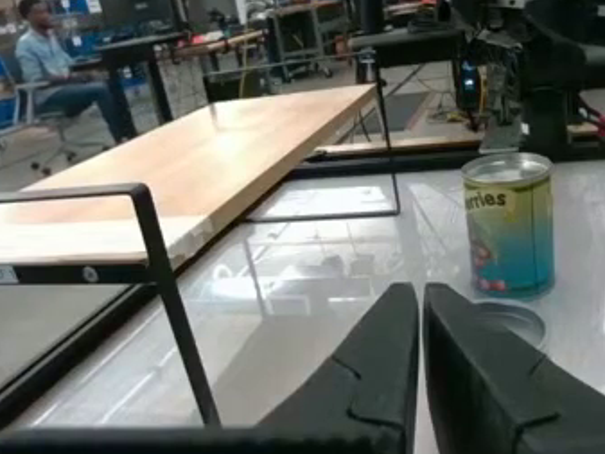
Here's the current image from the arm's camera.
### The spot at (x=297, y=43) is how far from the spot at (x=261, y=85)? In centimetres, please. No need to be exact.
Around 49 centimetres.

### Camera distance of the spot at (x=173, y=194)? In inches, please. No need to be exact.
The camera is 14 inches from the spot at (x=173, y=194).

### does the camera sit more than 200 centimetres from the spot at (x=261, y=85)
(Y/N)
Y

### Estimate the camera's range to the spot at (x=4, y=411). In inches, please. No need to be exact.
About 17 inches from the camera.

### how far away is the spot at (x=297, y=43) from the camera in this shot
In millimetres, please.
Roughly 4785 millimetres.

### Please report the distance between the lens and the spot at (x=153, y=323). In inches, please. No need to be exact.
The depth is 21 inches.

